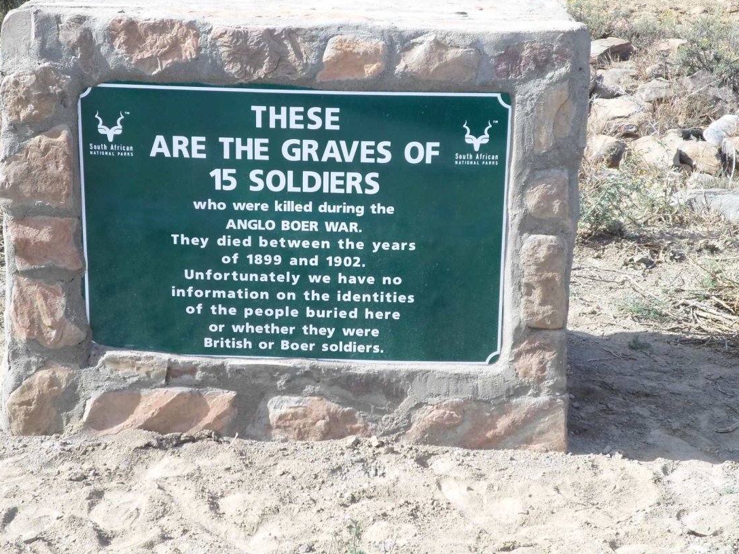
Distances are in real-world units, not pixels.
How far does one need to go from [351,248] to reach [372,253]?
71mm

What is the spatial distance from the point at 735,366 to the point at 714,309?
48 cm

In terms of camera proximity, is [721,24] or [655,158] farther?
[721,24]

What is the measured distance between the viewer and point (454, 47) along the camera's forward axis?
269cm

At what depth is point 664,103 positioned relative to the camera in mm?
7824

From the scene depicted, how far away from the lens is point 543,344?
115 inches

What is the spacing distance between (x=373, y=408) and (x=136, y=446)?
809 mm

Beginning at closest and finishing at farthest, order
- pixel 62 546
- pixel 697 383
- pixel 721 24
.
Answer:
pixel 62 546
pixel 697 383
pixel 721 24

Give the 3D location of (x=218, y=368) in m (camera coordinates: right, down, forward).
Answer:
(-0.51, 0.31, 2.96)

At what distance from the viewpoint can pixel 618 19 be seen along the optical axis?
11.2 metres

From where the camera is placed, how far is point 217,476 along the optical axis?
283cm

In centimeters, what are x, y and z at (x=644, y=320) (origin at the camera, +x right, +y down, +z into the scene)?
(133, 21, 426)

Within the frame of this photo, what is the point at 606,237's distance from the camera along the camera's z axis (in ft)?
17.0

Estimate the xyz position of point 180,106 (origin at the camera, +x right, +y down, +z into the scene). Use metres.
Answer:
(-0.59, -0.54, 2.76)

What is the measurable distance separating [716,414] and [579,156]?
51.0 inches

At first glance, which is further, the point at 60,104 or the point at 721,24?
the point at 721,24

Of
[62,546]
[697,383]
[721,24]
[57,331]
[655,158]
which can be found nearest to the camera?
[62,546]

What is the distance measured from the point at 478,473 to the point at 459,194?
0.91 meters

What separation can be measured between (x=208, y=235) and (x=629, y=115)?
567 centimetres

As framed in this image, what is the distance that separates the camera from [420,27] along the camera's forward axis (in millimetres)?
2705

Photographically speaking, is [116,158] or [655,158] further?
[655,158]

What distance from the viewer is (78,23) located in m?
2.69

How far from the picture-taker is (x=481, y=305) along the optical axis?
292 cm
